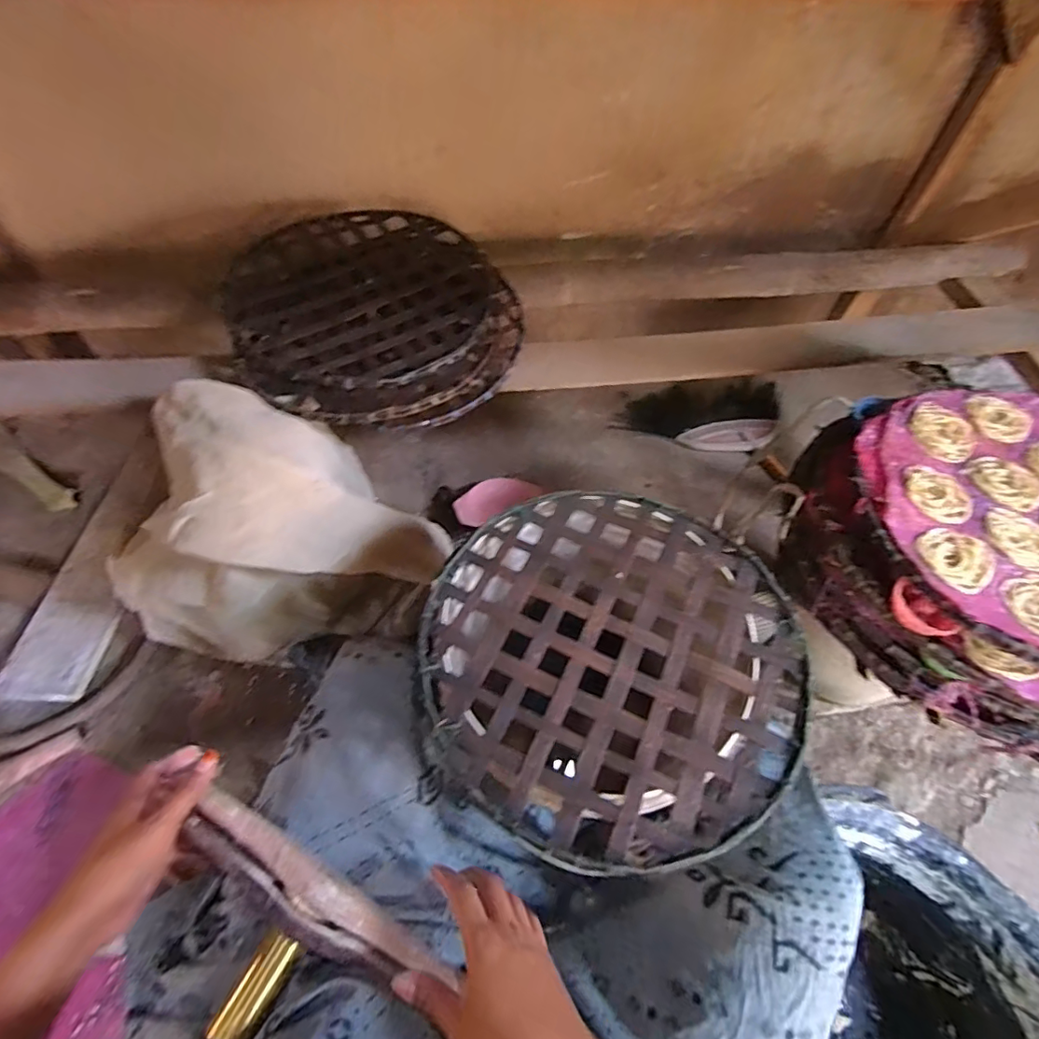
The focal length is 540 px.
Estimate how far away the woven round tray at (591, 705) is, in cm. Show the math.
Edge pixels: (418, 683), (807, 683)
True span ≈ 36.2 cm
Span in pixels = 807 - 418 = 389 px
Depth = focal length × true span / span in pixels = 540 × 36.2 / 389 = 50.3 cm
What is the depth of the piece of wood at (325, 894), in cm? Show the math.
Edge pixels: (204, 793), (457, 988)
True span ≈ 25.5 cm
Span in pixels = √((457 - 204)² + (988 - 793)²) = 319 px
Depth = focal length × true span / span in pixels = 540 × 25.5 / 319 = 43.2 cm
